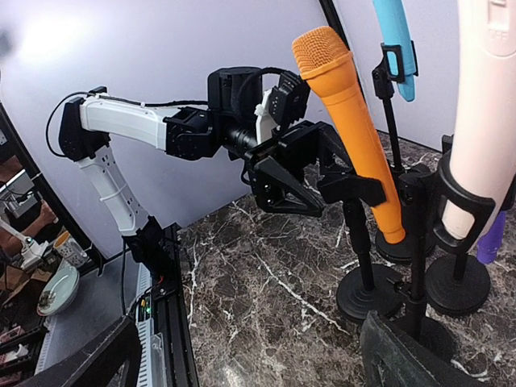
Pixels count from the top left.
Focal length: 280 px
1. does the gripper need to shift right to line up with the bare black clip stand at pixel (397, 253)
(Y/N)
Y
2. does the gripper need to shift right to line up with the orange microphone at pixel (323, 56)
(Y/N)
Y
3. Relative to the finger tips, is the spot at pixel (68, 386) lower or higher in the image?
lower
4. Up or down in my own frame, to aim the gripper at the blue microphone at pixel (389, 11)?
up
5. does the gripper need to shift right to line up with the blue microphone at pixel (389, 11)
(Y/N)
Y
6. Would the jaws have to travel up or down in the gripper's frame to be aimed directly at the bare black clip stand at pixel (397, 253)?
down
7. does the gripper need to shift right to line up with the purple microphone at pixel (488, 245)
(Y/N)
Y
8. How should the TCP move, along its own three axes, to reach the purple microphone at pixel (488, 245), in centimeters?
right: 24.4 centimeters, down: 5.0 centimeters and forward: 10.4 centimeters
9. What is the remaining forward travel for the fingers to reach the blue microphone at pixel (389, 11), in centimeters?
22.6 centimeters
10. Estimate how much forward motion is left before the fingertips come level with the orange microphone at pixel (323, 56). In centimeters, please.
15.7 centimeters
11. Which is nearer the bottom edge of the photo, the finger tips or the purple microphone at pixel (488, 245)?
the finger tips
